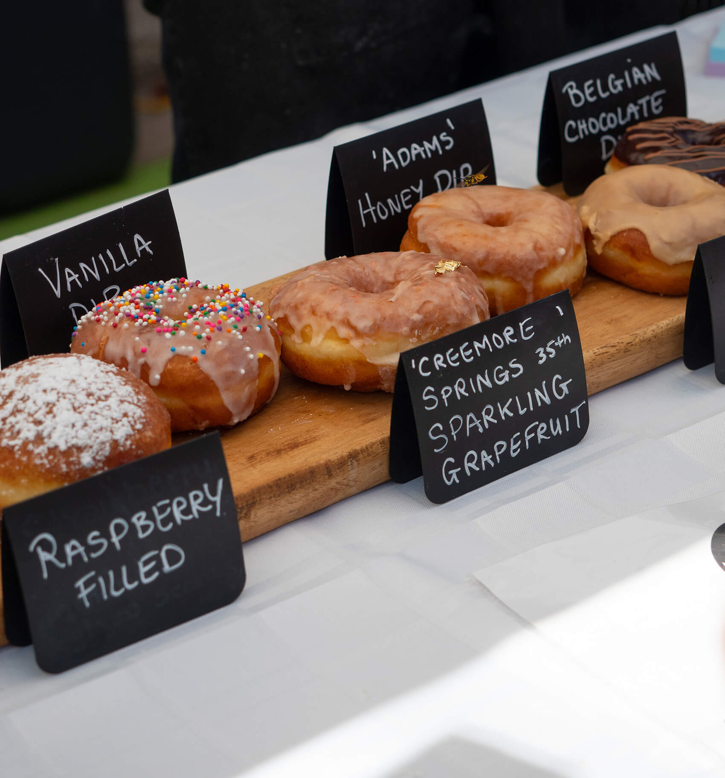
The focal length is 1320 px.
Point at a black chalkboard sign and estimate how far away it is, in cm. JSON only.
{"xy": [488, 400], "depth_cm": 54.9}
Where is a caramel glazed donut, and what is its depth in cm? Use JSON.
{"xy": [371, 315], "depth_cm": 56.5}
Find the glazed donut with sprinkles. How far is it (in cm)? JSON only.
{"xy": [189, 348], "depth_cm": 54.6}
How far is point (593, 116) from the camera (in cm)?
76.1
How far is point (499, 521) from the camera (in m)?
0.535
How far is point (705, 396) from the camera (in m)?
0.607
